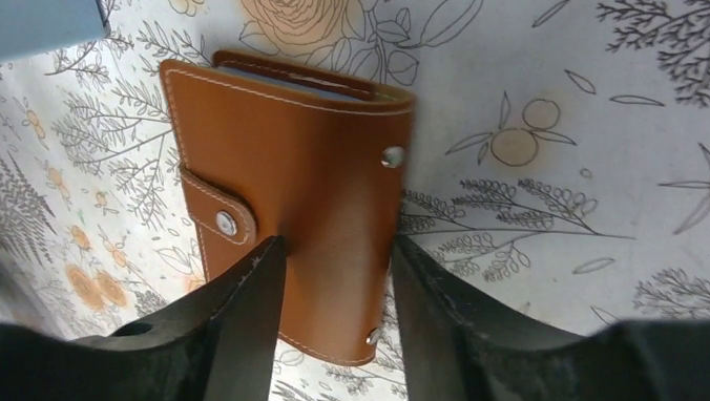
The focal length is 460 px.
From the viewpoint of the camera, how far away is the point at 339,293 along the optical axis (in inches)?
5.86

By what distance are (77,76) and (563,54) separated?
202mm

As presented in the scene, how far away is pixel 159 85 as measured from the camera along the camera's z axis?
176 millimetres

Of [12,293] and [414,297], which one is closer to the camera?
[414,297]

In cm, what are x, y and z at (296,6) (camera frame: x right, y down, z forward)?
(-1.7, -5.6, 12.9)

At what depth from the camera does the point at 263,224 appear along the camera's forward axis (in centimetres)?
14.8

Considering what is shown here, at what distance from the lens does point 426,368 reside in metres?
0.084

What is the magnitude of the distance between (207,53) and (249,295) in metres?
0.099

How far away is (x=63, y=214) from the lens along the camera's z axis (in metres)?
0.279

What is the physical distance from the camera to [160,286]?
0.256m

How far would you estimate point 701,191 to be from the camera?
0.333ft

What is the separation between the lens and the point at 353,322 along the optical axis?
15.4 cm

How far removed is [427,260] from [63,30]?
0.496 feet

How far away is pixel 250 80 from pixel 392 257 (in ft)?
0.219

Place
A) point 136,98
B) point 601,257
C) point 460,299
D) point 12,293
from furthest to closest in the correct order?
1. point 12,293
2. point 136,98
3. point 601,257
4. point 460,299

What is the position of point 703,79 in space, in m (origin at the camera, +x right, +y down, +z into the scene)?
(0.070, -0.024, 0.092)

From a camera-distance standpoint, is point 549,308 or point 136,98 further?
point 136,98

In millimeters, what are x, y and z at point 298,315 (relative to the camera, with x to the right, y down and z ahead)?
(-20, 41, 163)

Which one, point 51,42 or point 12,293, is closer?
point 51,42

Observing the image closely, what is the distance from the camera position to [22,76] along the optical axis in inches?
8.88

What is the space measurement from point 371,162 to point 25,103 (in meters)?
0.220

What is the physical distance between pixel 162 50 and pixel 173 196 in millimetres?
69

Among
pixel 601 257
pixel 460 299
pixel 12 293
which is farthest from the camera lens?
pixel 12 293
